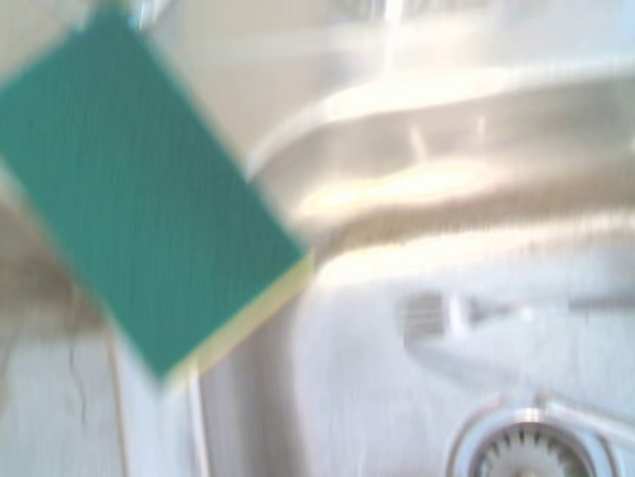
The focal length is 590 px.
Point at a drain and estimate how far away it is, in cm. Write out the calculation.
Pixel: (530, 449)
Edge pixels: (479, 450), (580, 450)
Size in pixels = 580 - 479 = 101 px
Actual size: about 6.9 cm
Distance from the camera = focal length * actual size / size in pixels = 590 * 6.9 / 101 = 40.3 cm
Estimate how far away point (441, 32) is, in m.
0.427
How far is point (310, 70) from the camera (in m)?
0.416
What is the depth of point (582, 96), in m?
0.429
